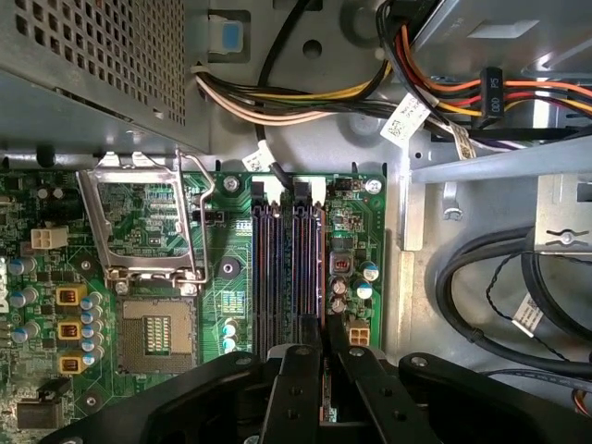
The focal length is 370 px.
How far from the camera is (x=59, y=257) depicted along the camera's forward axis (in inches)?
7.44

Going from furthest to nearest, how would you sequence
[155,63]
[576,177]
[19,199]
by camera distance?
[19,199]
[576,177]
[155,63]

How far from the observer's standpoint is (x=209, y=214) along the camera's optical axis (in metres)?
0.184

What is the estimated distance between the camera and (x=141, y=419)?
0.258 ft

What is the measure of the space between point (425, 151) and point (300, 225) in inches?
3.04

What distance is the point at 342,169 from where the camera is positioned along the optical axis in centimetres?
19.5

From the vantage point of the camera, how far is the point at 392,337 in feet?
0.670

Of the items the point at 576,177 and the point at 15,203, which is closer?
the point at 576,177

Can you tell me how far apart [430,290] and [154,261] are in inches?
5.88

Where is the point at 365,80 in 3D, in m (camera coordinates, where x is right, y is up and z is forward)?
(0.036, 0.076, 0.190)

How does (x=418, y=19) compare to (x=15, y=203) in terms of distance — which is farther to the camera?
(x=15, y=203)

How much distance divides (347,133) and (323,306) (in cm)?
9.1

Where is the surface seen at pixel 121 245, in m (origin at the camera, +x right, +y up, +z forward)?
(-0.090, -0.010, 0.187)

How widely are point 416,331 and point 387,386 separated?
12.5cm

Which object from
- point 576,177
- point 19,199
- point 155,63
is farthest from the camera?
point 19,199

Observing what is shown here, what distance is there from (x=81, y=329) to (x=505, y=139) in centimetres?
22.7

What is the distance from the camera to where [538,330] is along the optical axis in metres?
0.203

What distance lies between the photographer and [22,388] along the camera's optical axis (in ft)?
0.642

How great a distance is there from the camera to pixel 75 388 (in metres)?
0.196

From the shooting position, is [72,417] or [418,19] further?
[72,417]

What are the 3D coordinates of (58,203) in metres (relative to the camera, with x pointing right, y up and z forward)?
(-0.121, 0.011, 0.184)

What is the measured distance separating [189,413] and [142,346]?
11.7cm

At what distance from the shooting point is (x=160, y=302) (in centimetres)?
19.0
